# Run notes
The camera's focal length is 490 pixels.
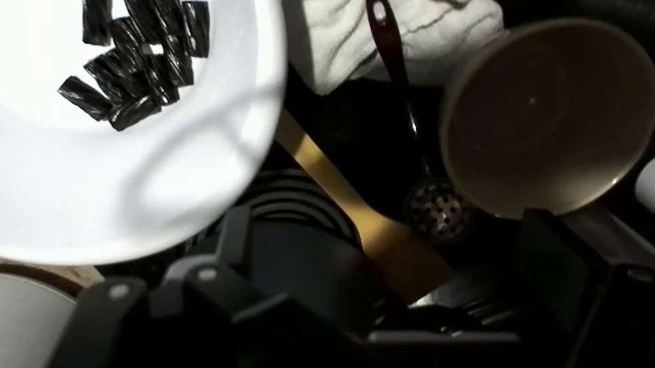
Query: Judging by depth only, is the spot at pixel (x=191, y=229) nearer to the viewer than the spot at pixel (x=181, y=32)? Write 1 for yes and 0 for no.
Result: 1
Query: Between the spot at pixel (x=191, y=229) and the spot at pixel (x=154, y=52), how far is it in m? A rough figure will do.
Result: 0.15
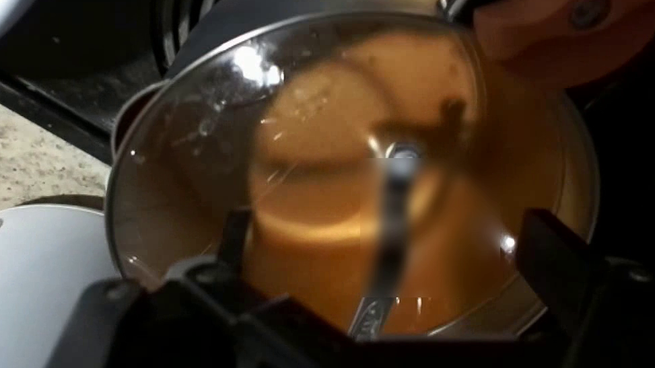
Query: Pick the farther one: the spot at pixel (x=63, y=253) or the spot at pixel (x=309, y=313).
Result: spot at pixel (x=63, y=253)
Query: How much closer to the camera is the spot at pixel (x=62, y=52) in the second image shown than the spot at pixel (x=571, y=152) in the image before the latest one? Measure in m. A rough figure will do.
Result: 0.10
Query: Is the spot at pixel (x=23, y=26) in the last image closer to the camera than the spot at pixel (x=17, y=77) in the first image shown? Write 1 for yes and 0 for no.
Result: 1
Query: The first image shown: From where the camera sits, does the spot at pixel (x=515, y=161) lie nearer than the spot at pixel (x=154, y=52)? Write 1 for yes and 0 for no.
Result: 0
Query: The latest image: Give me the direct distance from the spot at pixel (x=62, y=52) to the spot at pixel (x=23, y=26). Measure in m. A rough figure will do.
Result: 0.03
